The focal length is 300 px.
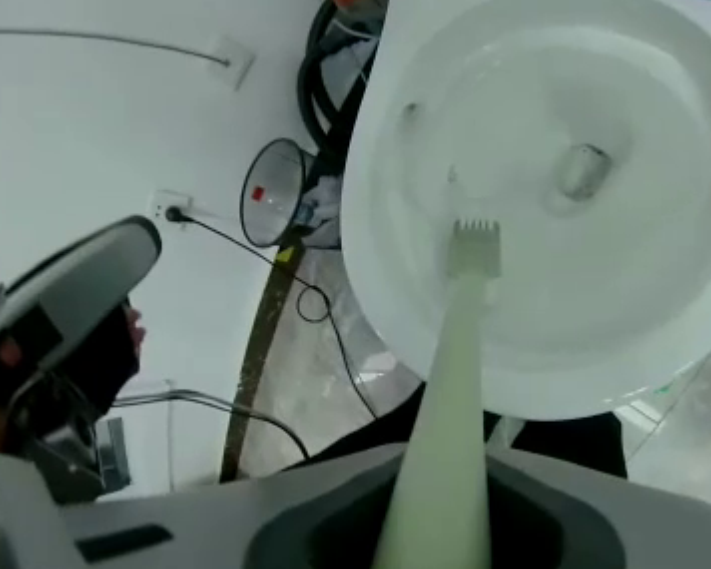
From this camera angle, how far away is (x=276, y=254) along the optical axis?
0.93 metres

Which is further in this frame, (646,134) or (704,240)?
(646,134)

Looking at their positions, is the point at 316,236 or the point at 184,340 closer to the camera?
the point at 316,236

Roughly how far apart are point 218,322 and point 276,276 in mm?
221

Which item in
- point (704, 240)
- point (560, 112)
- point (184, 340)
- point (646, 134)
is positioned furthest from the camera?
point (184, 340)

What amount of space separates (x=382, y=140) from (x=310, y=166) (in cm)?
52.6

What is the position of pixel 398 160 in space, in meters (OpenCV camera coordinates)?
(0.041, -0.132, 0.311)

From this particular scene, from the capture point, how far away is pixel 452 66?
0.28 metres

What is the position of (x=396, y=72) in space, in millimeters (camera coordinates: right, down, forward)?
(29, -210, 270)

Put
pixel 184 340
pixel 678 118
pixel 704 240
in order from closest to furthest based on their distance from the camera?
pixel 704 240 → pixel 678 118 → pixel 184 340

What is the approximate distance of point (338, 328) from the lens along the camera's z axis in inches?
35.19

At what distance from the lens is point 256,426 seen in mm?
1192

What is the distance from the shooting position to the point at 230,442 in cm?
121.8

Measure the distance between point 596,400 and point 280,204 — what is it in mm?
765

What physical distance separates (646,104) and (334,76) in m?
0.70

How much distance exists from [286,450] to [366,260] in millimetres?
1049

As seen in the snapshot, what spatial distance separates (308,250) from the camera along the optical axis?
0.98 metres

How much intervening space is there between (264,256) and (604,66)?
874 millimetres

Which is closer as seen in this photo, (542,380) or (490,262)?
(542,380)

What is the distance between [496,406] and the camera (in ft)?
0.65

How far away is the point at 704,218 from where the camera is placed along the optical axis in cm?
14.1

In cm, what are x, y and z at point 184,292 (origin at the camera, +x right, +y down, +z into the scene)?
(-46.0, 1.8, 81.6)

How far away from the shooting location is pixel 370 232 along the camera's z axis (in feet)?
0.94
